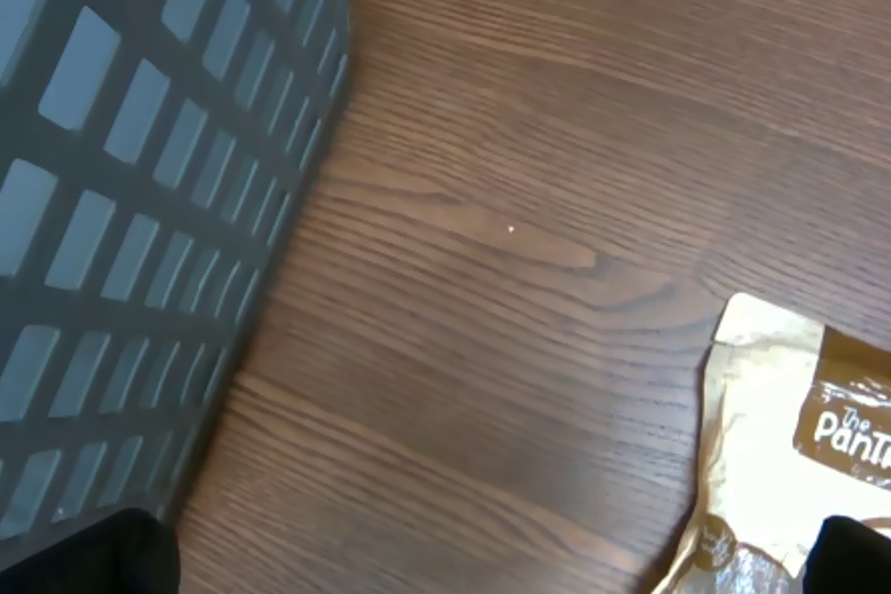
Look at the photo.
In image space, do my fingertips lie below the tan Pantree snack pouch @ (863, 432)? yes
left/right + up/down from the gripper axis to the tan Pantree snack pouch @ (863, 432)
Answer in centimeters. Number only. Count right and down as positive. (+16.4, +9.2)
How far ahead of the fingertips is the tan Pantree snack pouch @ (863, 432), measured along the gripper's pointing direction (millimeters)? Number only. 157
